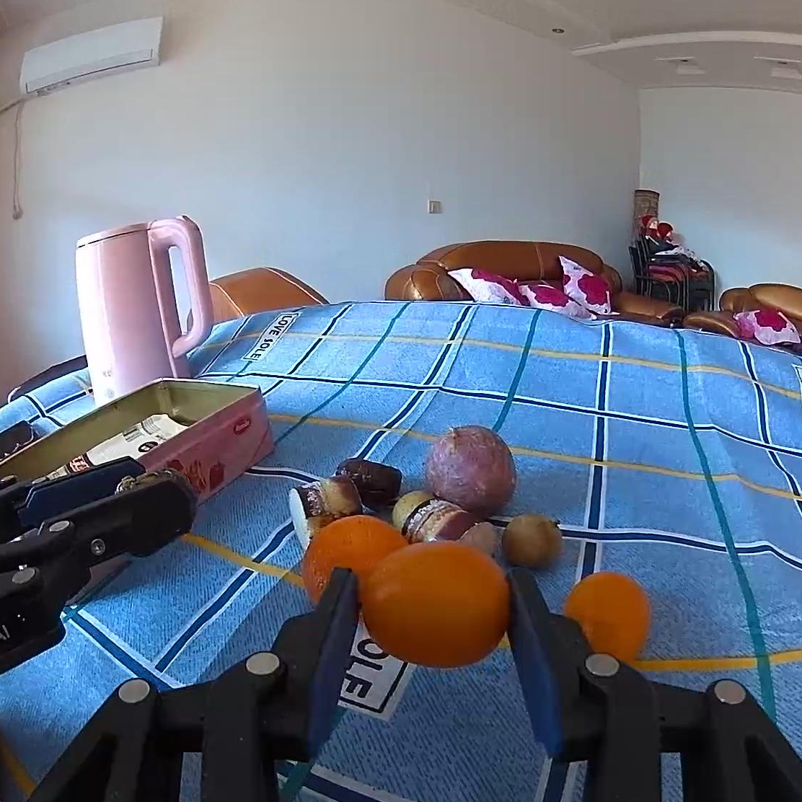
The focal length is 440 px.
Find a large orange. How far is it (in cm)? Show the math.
Position in the image: (436, 604)
Edges: (434, 541), (434, 666)
Size in pixels = 666 − 541 = 125 px
True size ≈ 3.2 cm
Distance from the camera = focal length × true size / size in pixels = 440 × 3.2 / 125 = 11.3 cm
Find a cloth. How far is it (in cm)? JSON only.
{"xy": [681, 464], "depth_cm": 27.1}
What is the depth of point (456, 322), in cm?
45.8
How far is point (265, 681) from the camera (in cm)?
6.7
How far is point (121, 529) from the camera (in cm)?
11.0
